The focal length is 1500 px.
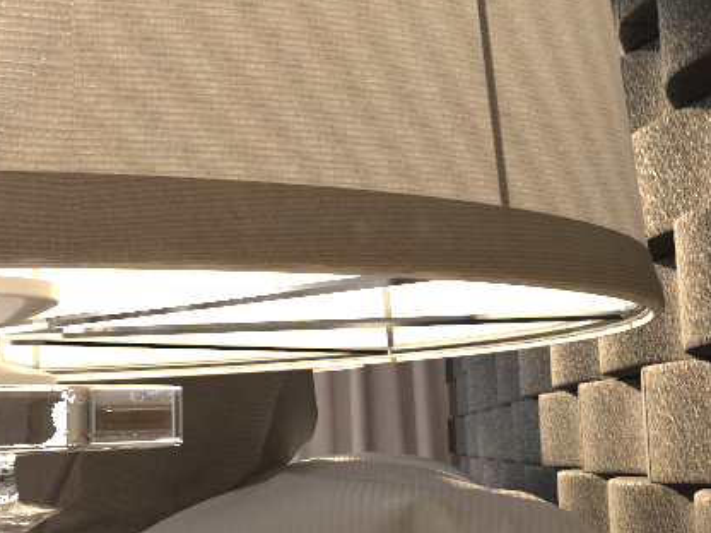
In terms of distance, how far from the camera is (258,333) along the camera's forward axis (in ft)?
2.30

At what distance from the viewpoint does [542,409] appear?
6.71 feet

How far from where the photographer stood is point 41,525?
1.45 m

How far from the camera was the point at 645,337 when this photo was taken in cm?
137

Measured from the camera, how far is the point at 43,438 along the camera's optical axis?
1.49 ft

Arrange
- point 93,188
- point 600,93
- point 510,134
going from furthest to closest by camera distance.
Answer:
1. point 600,93
2. point 510,134
3. point 93,188

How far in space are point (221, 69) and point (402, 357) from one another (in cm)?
37

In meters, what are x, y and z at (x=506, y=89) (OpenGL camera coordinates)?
(0.04, 0.04, -0.35)

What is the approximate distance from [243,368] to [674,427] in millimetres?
594

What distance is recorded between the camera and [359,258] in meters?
0.31

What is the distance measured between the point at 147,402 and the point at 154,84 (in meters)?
0.21

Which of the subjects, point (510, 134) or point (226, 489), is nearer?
point (510, 134)

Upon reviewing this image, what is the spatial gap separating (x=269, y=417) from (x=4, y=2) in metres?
1.43

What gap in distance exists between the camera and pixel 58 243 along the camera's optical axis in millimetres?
277

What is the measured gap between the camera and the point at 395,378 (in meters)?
4.49

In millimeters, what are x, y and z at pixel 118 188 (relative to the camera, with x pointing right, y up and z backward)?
(-44, 15, -285)

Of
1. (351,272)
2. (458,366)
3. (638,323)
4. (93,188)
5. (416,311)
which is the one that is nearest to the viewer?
(93,188)

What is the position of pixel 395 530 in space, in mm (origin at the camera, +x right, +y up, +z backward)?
(32, -205, -1196)

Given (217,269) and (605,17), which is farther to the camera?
(605,17)

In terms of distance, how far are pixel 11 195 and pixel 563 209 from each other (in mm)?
142

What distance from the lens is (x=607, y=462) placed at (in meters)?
1.58

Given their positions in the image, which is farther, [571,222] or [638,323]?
[638,323]

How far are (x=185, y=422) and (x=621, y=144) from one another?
1107 millimetres
